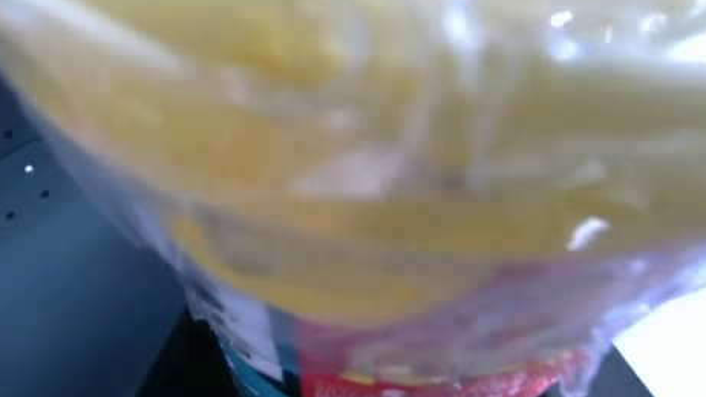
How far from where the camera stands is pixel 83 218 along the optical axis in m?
0.332

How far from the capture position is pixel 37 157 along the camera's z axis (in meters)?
0.309

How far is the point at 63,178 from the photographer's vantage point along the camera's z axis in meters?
0.325

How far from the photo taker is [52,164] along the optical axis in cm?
31.6

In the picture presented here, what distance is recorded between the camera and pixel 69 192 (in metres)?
0.329
